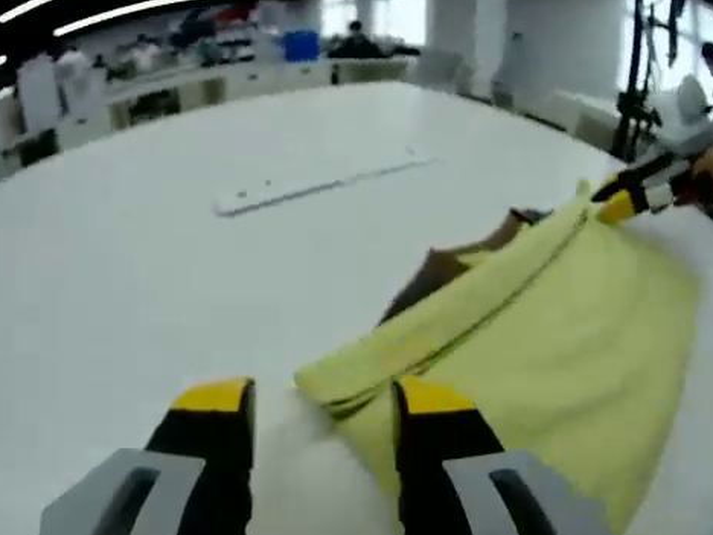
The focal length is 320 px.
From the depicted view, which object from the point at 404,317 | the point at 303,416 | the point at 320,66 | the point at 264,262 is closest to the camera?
the point at 303,416

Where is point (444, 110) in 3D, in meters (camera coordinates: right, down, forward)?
(0.204, -0.344, 0.646)

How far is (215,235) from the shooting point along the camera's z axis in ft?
0.832

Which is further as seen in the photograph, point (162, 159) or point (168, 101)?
point (168, 101)

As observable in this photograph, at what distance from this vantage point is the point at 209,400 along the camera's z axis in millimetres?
89

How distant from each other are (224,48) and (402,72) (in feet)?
12.236

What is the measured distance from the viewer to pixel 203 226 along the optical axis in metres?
0.264

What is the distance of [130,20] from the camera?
3292 millimetres

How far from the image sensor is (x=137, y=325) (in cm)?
17.2

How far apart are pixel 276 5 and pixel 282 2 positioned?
136 millimetres

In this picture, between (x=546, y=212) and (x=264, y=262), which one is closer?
(x=264, y=262)

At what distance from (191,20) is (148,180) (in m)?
6.047

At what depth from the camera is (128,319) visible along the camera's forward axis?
175 mm

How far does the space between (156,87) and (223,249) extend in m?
2.056

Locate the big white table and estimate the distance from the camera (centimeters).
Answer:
(49, 284), 19.0 centimeters

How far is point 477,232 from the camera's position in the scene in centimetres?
26.4

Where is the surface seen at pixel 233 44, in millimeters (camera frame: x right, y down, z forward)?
(-1961, -3705, 4186)

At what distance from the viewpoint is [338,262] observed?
229mm
